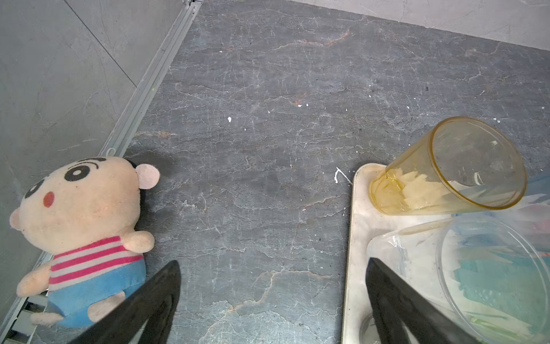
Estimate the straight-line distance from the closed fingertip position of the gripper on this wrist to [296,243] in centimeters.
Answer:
19.0

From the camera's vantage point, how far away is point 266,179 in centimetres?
30.4

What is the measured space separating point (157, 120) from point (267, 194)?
0.225 meters

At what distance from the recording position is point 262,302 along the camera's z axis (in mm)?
249

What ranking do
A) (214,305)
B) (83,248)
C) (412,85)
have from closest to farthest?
(83,248) → (214,305) → (412,85)

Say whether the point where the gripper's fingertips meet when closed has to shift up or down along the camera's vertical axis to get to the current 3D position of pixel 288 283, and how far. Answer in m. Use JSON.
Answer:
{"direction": "down", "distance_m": 0.098}

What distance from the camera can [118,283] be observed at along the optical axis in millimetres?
204

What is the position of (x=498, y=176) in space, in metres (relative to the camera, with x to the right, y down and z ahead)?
(0.212, 0.010, 0.182)

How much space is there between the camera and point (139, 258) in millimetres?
233

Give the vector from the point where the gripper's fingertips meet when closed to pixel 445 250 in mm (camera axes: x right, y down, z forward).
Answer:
(130, 11, 51)

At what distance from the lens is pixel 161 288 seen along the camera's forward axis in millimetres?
80

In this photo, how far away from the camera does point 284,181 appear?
0.304 metres

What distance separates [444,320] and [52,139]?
1.492ft

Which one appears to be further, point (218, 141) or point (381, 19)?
point (381, 19)

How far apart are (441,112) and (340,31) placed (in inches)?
9.99

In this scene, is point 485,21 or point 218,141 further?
point 485,21

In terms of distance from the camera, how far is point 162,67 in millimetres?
378

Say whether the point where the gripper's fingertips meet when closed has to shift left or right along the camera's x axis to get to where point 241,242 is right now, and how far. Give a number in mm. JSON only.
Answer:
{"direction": "left", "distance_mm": 47}

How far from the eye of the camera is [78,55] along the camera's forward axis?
0.967 feet

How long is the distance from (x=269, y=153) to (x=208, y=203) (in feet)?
0.395

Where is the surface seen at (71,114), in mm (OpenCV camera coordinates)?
(-321, -75, 304)

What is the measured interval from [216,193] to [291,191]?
0.377 ft

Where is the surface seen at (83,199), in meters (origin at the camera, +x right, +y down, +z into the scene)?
(-0.200, 0.034, 0.201)

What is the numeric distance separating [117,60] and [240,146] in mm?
281

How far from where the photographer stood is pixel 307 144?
32.7cm

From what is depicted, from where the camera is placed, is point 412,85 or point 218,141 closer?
point 218,141

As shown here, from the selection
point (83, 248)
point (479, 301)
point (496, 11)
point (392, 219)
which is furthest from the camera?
point (496, 11)
